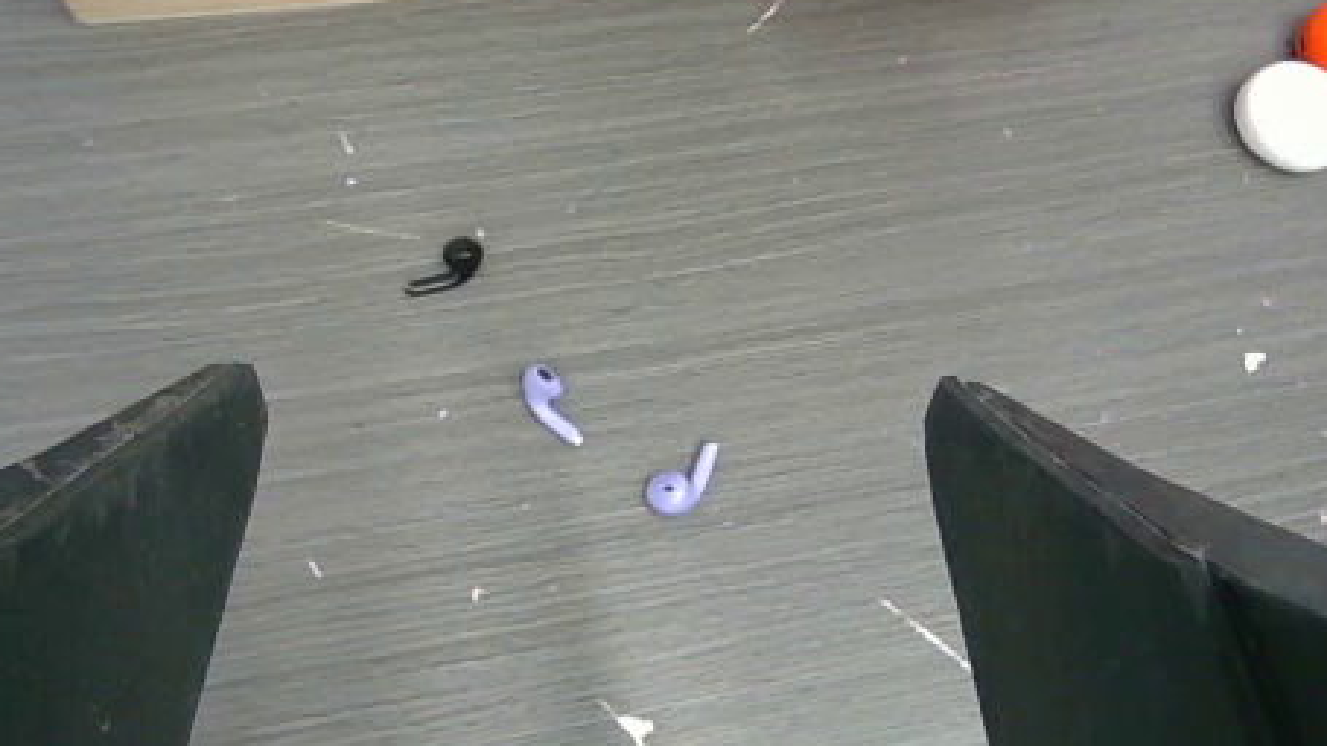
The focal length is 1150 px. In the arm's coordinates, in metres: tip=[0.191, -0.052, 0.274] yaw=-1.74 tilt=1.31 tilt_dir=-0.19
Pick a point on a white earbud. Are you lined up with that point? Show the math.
White earbud: pixel (543, 389)
Going straight down, the gripper lands at: (546, 633)
Gap right in the image ≈ -0.003 m
Gap up in the image ≈ 0.084 m
Image right, in the arm's axes = (cos(yaw), sin(yaw)) = (cos(-1.74), sin(-1.74)) = (-0.168, -0.986)
Image up, in the arm's axes = (-sin(yaw), cos(yaw)) = (0.986, -0.168)
Move = gap right * image right + gap up * image up = -0.003 * (-0.168, -0.986) + 0.084 * (0.986, -0.168) = (0.083, -0.011) m
New position = tip + move = (0.191, -0.052) + (0.083, -0.011) = (0.274, -0.063) m
Length of the move = sqrt(0.083^2 + (-0.011)^2) = 0.084 m
Lined up (within 0.02 m)? 0.084 >= 0.02, so no
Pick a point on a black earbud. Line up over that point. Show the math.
Black earbud: pixel (462, 252)
Going straight down, the gripper lands at: (546, 633)
Gap right in the image ≈ -0.036 m
Gap up in the image ≈ 0.137 m
Image right, in the arm's axes = (cos(yaw), sin(yaw)) = (cos(-1.74), sin(-1.74)) = (-0.168, -0.986)
Image up, in the arm's axes = (-sin(yaw), cos(yaw)) = (0.986, -0.168)
Move = gap right * image right + gap up * image up = -0.036 * (-0.168, -0.986) + 0.137 * (0.986, -0.168) = (0.141, 0.012) m
New position = tip + move = (0.191, -0.052) + (0.141, 0.012) = (0.332, -0.040) m
Length of the move = sqrt(0.141^2 + 0.012^2) = 0.142 m
Lined up before moving (within 0.02 m)? 0.142 >= 0.02, so no
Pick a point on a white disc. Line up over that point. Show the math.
White disc: pixel (1296, 112)
Going straight down, the gripper lands at: (546, 633)
Gap right in the image ≈ 0.307 m
Gap up in the image ≈ 0.210 m
Image right, in the arm's axes = (cos(yaw), sin(yaw)) = (cos(-1.74), sin(-1.74)) = (-0.168, -0.986)
Image up, in the arm's axes = (-sin(yaw), cos(yaw)) = (0.986, -0.168)
Move = gap right * image right + gap up * image up = 0.307 * (-0.168, -0.986) + 0.210 * (0.986, -0.168) = (0.155, -0.338) m
New position = tip + move = (0.191, -0.052) + (0.155, -0.338) = (0.346, -0.390) m
Length of the move = sqrt(0.155^2 + (-0.338)^2) = 0.372 m
Lined up before moving (within 0.02 m)? 0.372 >= 0.02, so no
